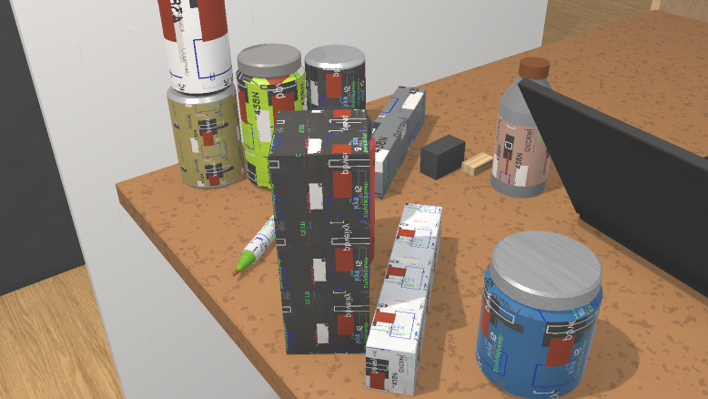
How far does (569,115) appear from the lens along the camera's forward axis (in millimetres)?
512

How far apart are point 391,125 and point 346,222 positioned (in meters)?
0.33

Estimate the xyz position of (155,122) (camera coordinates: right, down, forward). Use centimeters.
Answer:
(-31.8, -12.3, 104.2)

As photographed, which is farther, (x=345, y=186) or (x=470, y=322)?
(x=470, y=322)

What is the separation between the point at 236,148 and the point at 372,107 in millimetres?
258

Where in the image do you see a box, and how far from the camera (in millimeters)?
[322, 228], 457 millimeters

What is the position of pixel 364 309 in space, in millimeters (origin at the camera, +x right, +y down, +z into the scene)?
(8, 83, 498)

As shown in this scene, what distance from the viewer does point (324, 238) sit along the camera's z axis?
1.516 feet

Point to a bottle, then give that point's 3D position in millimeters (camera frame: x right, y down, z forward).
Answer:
(520, 138), at (173, -63, 680)

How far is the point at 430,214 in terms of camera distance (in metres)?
0.61

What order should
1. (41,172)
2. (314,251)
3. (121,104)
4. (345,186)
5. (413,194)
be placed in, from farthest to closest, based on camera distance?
(41,172), (121,104), (413,194), (314,251), (345,186)

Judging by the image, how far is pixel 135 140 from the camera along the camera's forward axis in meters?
1.03

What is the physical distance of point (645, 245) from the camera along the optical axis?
1.965ft

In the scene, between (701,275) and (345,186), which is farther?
(701,275)

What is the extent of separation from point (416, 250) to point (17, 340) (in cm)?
152.0

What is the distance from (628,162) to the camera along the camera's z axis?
0.50m

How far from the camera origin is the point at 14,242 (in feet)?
5.96

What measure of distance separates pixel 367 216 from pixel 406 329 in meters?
0.09

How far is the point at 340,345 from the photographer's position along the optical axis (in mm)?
518

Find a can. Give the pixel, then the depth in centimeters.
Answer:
[195,33], 64.7 centimeters
